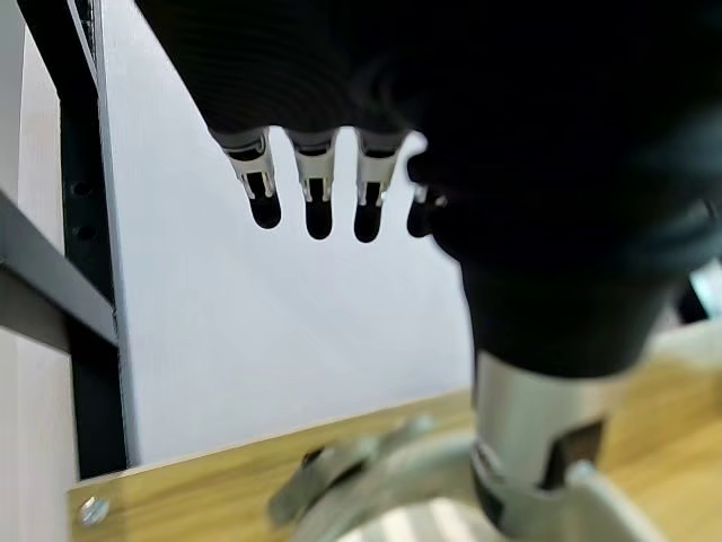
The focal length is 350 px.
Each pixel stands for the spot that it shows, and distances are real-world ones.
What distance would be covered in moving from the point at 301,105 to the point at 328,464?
13.8 cm

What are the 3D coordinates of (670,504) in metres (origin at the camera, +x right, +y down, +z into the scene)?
(0.169, 0.117, 0.195)

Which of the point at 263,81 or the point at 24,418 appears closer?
the point at 263,81

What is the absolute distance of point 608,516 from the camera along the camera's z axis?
0.095 meters

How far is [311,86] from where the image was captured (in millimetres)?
67

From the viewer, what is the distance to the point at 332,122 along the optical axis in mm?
78

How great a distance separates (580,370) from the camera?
7.4cm

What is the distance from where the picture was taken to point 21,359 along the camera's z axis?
0.509 ft

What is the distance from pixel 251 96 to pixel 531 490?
11.7 centimetres

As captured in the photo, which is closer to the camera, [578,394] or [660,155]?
[660,155]

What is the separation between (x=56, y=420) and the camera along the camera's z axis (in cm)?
16.4

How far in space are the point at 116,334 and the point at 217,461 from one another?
0.092 metres

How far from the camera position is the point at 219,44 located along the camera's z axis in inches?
2.37

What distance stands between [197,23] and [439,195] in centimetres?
5.2

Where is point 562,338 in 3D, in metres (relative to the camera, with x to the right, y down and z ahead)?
(0.038, 0.009, 0.068)

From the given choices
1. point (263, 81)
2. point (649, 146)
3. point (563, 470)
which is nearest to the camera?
point (649, 146)

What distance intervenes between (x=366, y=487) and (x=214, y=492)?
6.9cm

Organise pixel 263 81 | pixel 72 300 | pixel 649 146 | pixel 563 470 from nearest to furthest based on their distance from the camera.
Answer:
1. pixel 649 146
2. pixel 263 81
3. pixel 563 470
4. pixel 72 300

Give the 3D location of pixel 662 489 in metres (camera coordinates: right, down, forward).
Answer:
(0.171, 0.114, 0.204)

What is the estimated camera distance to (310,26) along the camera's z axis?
0.183ft

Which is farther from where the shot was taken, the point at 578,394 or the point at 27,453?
the point at 27,453

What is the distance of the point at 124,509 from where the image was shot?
147mm
